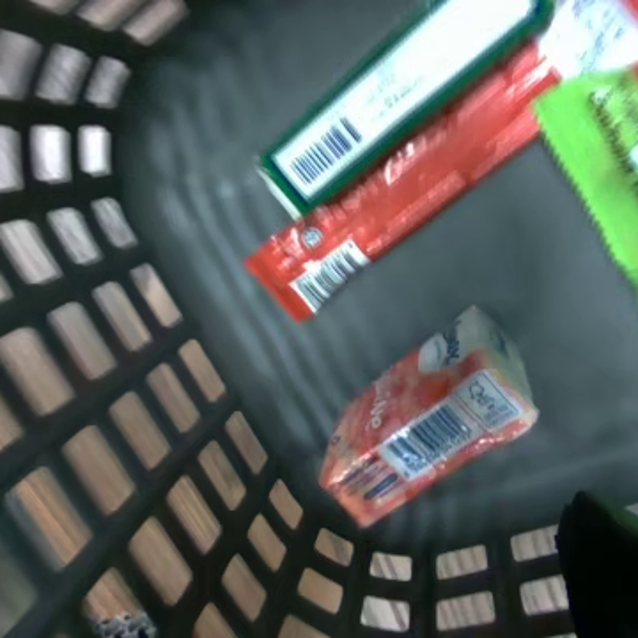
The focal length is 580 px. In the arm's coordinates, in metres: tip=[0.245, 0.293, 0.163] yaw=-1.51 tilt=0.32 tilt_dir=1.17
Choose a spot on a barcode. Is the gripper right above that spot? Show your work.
Barcode: at (318, 284)
Where the gripper would land: (379, 297)
Gap right in the picture ≈ -0.024 m
Gap up in the picture ≈ 0.004 m
Picture right, in the arm's axes = (cos(yaw), sin(yaw)) = (cos(-1.51), sin(-1.51)) = (0.061, -0.998)
Picture up, in the arm's axes = (-sin(yaw), cos(yaw)) = (0.998, 0.061)
Move = gap right × picture right + gap up × picture up = -0.024 × (0.061, -0.998) + 0.004 × (0.998, 0.061) = (0.003, 0.024) m
New position = tip + move = (0.245, 0.293) + (0.003, 0.024) = (0.248, 0.317) m
Length of the move = √(0.003² + 0.024²) = 0.024 m
Lined up (within 0.02 m)? 0.024 ≥ 0.02, so no
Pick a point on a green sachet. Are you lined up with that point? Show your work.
Green sachet: at (601, 112)
Where the gripper would land: (379, 297)
Gap right in the picture ≈ 0.067 m
Gap up in the picture ≈ 0.069 m
Picture right, in the arm's axes = (cos(yaw), sin(yaw)) = (cos(-1.51), sin(-1.51)) = (0.061, -0.998)
Picture up, in the arm's axes = (-sin(yaw), cos(yaw)) = (0.998, 0.061)
Move = gap right × picture right + gap up × picture up = 0.067 × (0.061, -0.998) + 0.069 × (0.998, 0.061) = (0.073, -0.063) m
New position = tip + move = (0.245, 0.293) + (0.073, -0.063) = (0.318, 0.230) m
Length of the move = √(0.073² + (-0.063)²) = 0.096 m
Lined up (within 0.02 m)? 0.096 ≥ 0.02, so no
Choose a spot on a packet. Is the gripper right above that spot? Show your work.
Packet: at (443, 408)
Where the gripper would land: (379, 297)
Gap right in the picture ≈ 0.028 m
Gap up in the picture ≈ -0.020 m
Picture right, in the arm's axes = (cos(yaw), sin(yaw)) = (cos(-1.51), sin(-1.51)) = (0.061, -0.998)
Picture up, in the arm's axes = (-sin(yaw), cos(yaw)) = (0.998, 0.061)
Move = gap right × picture right + gap up × picture up = 0.028 × (0.061, -0.998) + (-0.020) × (0.998, 0.061) = (-0.018, -0.029) m
New position = tip + move = (0.245, 0.293) + (-0.018, -0.029) = (0.227, 0.264) m
Length of the move = √((-0.018)² + (-0.029)²) = 0.034 m
Lined up (within 0.02 m)? 0.034 ≥ 0.02, so no
